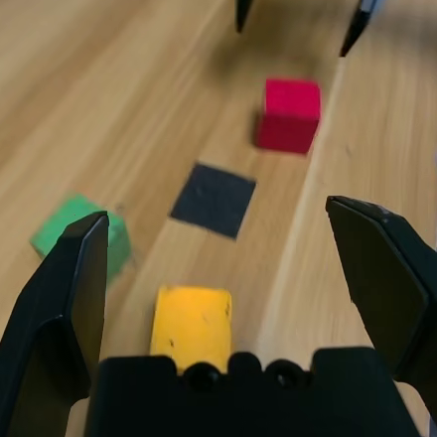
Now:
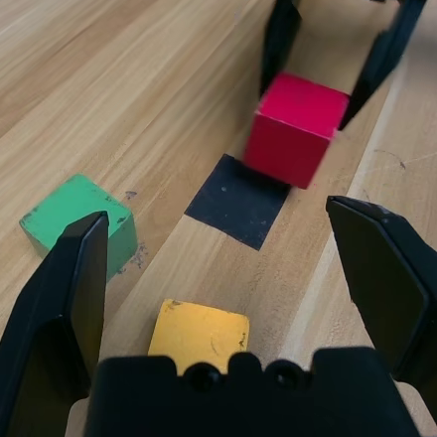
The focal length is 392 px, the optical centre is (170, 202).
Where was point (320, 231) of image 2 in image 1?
[285, 216]
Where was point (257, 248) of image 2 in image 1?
[234, 237]
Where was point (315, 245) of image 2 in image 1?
[282, 228]
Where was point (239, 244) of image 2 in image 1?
[219, 235]
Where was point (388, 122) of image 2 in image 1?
[333, 116]
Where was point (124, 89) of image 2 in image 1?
[102, 116]
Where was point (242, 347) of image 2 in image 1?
[228, 317]
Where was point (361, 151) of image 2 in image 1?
[312, 144]
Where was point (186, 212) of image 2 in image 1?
[169, 215]
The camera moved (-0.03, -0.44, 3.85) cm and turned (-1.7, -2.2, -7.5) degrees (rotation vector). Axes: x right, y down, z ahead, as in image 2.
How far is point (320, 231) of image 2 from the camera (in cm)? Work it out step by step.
Match in image 1: (285, 216)
Lens distortion: small
Corrected for the turn = (285, 216) rotated by (1.7, 2.2, 7.5) degrees = (299, 221)
Shift in x = 299 - 320 = -21 px
Pixels from centre = 299 - 170 = 129 px
Depth = (focal length × move right - pixels from centre × move ahead) / shift = (392 × (-0.03) - 129 × 3.85) / (-21) = (-11.76 - 496.65) / (-21) = -508.41 / (-21) = 24.2 cm
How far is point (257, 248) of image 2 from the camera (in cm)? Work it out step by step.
Match in image 1: (234, 237)
Lens distortion: small
Corrected for the turn = (234, 237) rotated by (1.7, 2.2, 7.5) degrees = (245, 235)
Shift in y = 235 - 248 = -13 px
Pixels from centre = 235 - 202 = 33 px
Depth = (focal length × move down - pixels from centre × move ahead) / shift = (392 × (-0.44) - 33 × 3.85) / (-13) = (-172.48 - 127.05) / (-13) = -299.53 / (-13) = 23.0 cm
